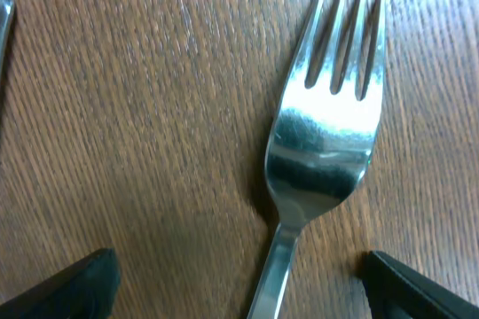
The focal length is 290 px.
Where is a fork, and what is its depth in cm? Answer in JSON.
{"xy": [325, 122], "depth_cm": 7.6}
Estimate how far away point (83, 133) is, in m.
0.10
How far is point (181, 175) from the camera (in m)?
0.10
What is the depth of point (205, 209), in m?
0.10
